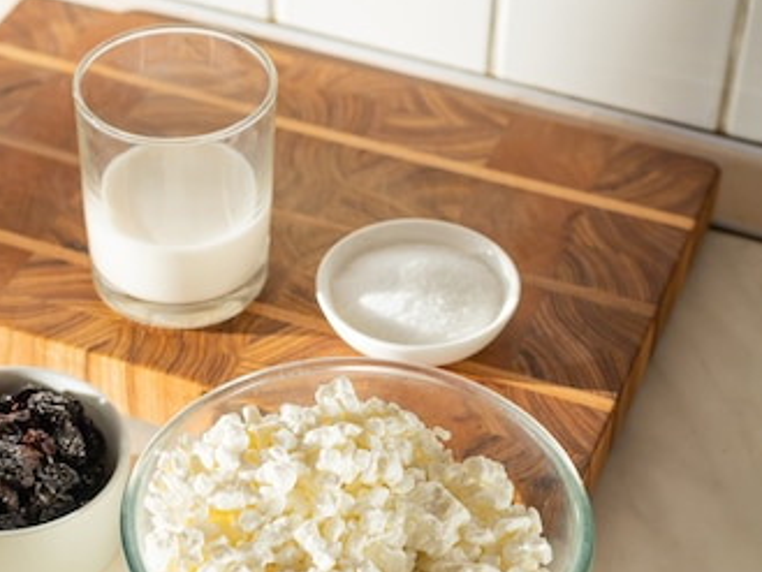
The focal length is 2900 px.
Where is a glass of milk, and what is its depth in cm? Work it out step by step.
Location: (177, 172)
Opposite edges: (170, 24), (181, 327)
Span in pixels = √((181 − 170)² + (327 − 24)²) = 303 px
True span ≈ 11.7 cm
Depth = focal length × true span ÷ span in pixels = 2900 × 11.7 ÷ 303 = 112.0 cm
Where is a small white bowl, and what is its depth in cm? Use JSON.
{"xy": [12, 547], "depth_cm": 104.3}
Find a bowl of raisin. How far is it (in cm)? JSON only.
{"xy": [8, 482], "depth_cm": 104.2}
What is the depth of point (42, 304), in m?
1.141
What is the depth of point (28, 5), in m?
1.272
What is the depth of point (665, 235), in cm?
117.1
